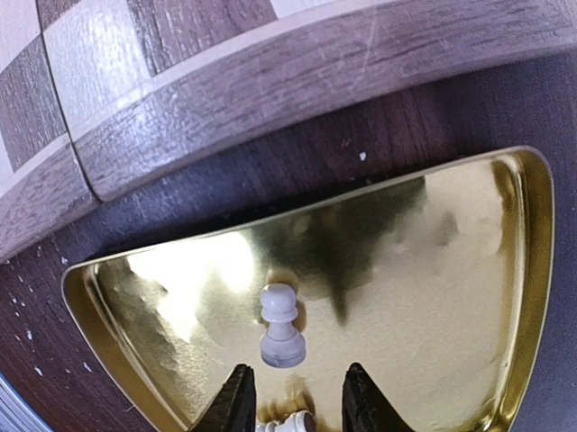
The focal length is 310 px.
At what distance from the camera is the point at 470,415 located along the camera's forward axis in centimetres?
12.5

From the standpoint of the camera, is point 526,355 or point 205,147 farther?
point 526,355

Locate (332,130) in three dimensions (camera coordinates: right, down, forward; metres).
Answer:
(0.011, -0.024, 0.086)

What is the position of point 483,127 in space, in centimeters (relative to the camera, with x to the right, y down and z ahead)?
(6.3, -2.8, 8.5)

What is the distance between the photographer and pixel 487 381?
0.117 m

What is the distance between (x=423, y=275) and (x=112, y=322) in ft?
0.399

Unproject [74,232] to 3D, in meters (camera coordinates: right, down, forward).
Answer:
(-0.084, 0.007, 0.096)

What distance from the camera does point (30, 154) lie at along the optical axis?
6.2 cm

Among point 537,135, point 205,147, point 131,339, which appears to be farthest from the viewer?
point 131,339

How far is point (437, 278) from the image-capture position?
98 millimetres

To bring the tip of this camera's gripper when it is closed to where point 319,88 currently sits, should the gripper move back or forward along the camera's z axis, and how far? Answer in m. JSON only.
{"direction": "back", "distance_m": 0.035}

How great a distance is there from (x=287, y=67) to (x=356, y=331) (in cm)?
9.0

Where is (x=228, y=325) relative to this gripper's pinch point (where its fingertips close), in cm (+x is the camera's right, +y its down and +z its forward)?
(-2.5, -1.4, 1.2)

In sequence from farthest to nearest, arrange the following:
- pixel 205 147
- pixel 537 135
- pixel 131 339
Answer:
1. pixel 131 339
2. pixel 537 135
3. pixel 205 147

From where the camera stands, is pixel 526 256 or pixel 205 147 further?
pixel 526 256

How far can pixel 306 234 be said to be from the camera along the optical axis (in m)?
0.093

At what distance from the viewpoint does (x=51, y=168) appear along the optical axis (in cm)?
6.3

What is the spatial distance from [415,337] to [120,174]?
11.3 centimetres

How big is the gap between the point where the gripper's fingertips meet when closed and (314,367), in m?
0.021

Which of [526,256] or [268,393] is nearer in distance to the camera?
[526,256]

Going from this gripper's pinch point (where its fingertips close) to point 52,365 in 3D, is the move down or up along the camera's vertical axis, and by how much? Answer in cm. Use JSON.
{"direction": "down", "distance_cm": 3.2}

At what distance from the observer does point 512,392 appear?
11.1 centimetres

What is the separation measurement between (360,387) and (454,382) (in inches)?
3.07

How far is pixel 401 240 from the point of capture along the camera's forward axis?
9.4 centimetres

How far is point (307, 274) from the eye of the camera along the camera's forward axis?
3.83 inches

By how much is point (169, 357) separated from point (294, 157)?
0.310ft

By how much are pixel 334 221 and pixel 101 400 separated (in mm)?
163
